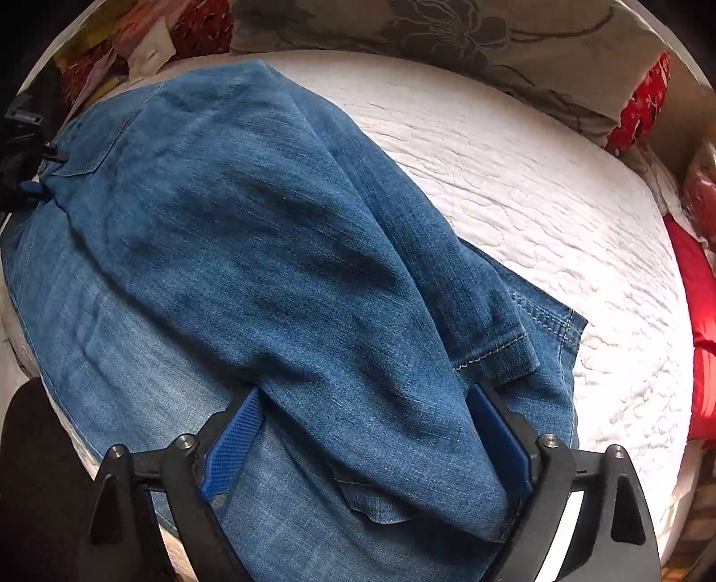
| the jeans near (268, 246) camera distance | 0.102 m. |
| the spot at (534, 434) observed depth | 0.068 m. |
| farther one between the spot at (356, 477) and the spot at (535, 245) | The spot at (535, 245). |
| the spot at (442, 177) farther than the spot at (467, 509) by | 0.091 m. |
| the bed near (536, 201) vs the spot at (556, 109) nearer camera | The bed near (536, 201). |
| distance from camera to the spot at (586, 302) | 0.133 m. |
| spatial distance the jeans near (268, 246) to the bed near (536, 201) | 0.177 m. |
